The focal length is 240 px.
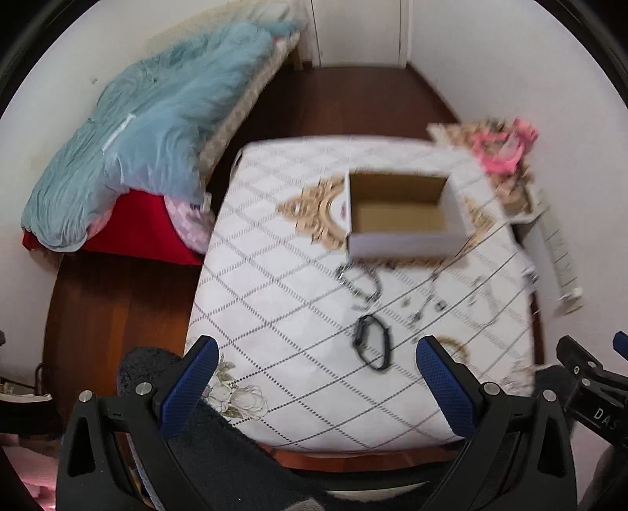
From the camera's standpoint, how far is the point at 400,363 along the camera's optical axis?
298mm

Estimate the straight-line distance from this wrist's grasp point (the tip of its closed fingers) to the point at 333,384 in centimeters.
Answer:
20.8

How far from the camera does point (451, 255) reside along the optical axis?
1.127 ft

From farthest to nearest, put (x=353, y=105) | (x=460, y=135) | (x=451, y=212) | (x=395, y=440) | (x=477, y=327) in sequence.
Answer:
(x=353, y=105), (x=460, y=135), (x=451, y=212), (x=477, y=327), (x=395, y=440)

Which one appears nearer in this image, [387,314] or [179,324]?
[387,314]

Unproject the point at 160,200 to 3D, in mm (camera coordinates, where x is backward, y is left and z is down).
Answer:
(-492, 386, -166)

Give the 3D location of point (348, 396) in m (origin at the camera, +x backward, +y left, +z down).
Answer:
(-0.287, -0.044, 0.173)

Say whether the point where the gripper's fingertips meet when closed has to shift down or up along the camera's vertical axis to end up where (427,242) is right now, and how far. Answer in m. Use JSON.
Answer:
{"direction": "up", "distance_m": 0.070}

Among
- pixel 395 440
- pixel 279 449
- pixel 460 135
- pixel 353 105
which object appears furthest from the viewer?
pixel 353 105

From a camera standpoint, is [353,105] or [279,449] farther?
[353,105]

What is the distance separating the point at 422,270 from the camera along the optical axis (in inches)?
13.82

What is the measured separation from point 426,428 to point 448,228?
0.314 m

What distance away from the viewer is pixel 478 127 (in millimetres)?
752

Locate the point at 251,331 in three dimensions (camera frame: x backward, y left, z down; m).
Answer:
(-0.339, 0.094, 0.094)

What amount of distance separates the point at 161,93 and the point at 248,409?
1.161 meters

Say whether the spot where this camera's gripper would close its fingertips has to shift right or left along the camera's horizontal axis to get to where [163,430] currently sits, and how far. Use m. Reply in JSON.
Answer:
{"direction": "left", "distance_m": 0.050}

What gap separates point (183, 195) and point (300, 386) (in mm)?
465

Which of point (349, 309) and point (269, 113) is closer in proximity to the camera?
point (349, 309)

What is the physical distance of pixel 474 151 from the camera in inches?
29.66

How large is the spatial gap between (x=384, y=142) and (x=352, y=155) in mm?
92

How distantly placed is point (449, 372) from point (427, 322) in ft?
0.869

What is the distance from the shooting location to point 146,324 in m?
0.857

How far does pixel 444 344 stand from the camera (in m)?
0.299

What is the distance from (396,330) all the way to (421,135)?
52.08 inches

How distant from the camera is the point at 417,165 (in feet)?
1.465

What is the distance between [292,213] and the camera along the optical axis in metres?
0.424

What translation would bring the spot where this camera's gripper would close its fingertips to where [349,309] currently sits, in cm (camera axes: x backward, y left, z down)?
(-20.9, -4.9, 2.6)
